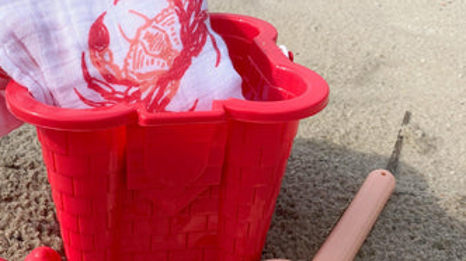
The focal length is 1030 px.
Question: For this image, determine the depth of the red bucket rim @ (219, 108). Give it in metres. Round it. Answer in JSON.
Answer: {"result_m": 0.59}

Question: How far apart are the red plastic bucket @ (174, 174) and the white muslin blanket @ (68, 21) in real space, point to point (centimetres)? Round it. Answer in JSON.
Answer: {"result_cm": 11}

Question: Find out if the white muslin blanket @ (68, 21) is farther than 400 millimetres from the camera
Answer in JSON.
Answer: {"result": true}

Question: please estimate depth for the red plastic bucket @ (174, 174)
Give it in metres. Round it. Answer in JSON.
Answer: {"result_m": 0.61}

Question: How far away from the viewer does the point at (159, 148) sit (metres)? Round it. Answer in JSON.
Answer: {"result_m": 0.60}

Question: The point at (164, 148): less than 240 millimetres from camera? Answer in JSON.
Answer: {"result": false}

